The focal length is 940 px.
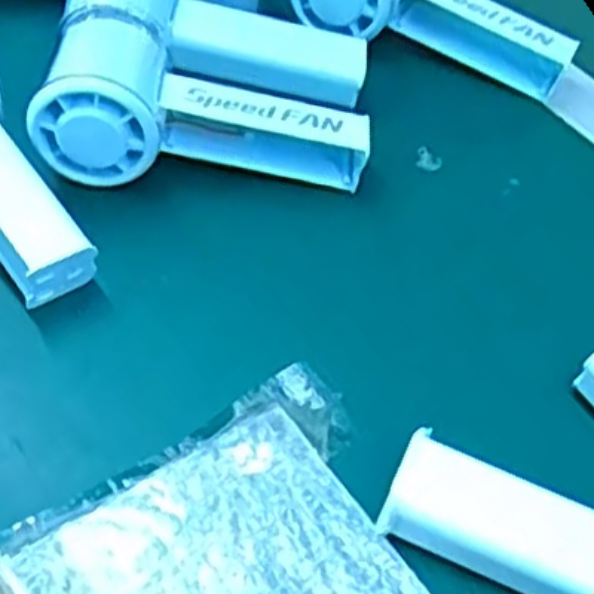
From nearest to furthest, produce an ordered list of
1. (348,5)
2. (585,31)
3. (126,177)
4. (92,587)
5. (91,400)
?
(92,587) < (91,400) < (126,177) < (348,5) < (585,31)

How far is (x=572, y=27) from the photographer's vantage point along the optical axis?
1060 mm

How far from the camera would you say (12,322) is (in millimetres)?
386

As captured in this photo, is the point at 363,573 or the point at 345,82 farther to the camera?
the point at 345,82

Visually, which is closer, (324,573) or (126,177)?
(324,573)

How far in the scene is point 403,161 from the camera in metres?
0.471

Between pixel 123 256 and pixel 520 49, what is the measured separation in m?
0.244

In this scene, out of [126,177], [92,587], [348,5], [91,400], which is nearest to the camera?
[92,587]

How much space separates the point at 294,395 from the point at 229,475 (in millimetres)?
47

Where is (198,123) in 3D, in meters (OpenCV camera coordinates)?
(-0.045, -0.079, 0.432)

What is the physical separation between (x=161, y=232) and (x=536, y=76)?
226 mm

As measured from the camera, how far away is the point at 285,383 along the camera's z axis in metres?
0.378

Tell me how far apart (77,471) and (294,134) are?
190mm

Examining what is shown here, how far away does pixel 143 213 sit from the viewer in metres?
0.434

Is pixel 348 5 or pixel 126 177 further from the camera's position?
pixel 348 5

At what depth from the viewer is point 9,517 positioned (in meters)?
0.328

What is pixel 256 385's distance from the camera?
0.377 meters

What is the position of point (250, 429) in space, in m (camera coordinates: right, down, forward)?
(-0.018, 0.051, 0.359)

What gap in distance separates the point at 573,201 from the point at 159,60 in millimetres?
212

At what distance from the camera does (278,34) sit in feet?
1.561

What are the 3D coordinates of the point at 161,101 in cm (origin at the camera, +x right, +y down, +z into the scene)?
(-6.1, -8.7, 42.0)

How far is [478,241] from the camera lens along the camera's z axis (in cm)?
45.1

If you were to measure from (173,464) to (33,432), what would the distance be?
5.5cm
